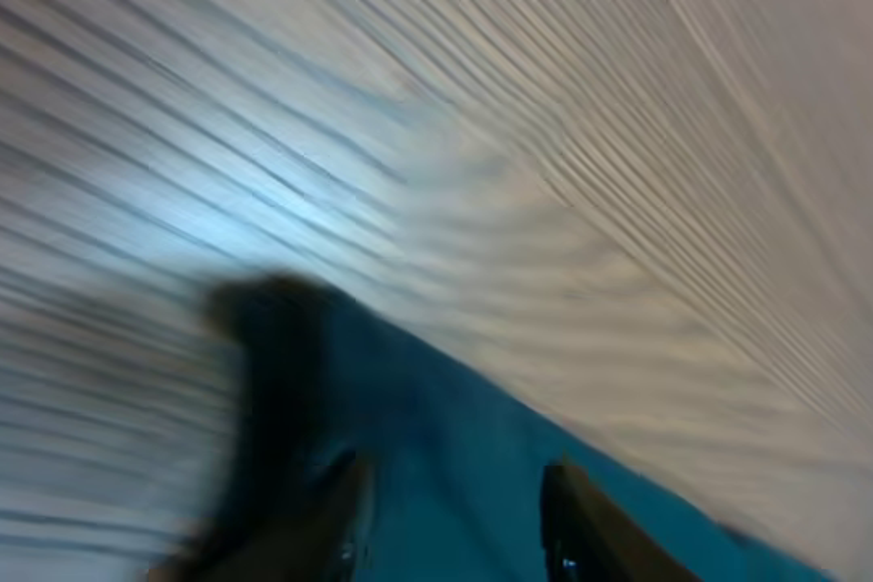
> What lateral offset do the fingertips have to make up to be aligned with the dark navy fabric shirt near (429, 422)?
0.9 cm to the left
> Along the direction of approach, how far does the dark navy fabric shirt near (429, 422) lie ahead of the tips?
5.7 cm
